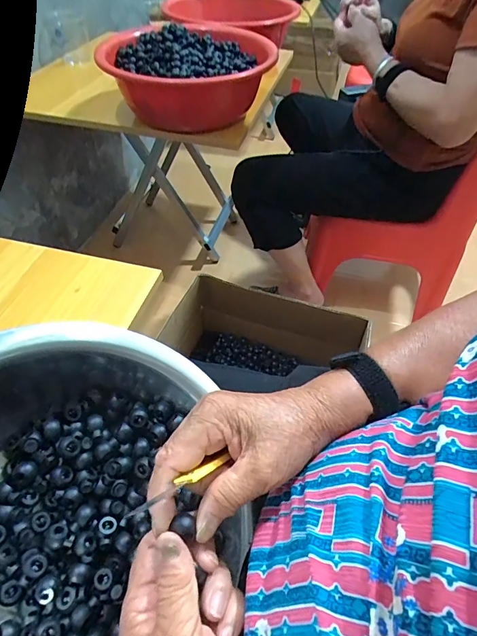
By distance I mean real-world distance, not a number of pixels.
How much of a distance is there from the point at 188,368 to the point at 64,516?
0.158 meters

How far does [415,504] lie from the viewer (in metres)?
0.175

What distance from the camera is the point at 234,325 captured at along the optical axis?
915 millimetres

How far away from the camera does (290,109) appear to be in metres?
1.026

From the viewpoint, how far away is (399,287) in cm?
120.6

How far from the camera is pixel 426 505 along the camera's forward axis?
0.171 metres

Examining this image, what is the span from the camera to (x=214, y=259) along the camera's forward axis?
4.037ft

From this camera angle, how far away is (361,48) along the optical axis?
2.232ft

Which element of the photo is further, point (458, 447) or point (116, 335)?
point (116, 335)

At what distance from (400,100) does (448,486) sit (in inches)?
27.13

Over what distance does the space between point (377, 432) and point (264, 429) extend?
2.88 inches

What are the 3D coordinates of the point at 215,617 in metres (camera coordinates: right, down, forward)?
(-0.014, 0.179, 0.228)

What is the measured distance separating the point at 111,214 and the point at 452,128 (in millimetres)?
1180

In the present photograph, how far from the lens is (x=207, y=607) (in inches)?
9.05

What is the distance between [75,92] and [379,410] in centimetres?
114.0

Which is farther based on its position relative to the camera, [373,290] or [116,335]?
[373,290]

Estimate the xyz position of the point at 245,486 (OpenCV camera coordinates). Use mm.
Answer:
(4, 106, 239)

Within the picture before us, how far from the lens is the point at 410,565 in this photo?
15.6 cm

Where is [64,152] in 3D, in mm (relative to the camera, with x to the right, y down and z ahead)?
(-498, -475, 1095)

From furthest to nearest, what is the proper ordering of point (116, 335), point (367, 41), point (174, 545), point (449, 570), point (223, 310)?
point (223, 310), point (367, 41), point (116, 335), point (174, 545), point (449, 570)

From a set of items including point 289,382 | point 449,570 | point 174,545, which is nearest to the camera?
point 449,570

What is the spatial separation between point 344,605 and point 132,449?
0.227 meters

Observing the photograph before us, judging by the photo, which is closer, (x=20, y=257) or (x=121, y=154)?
(x=20, y=257)
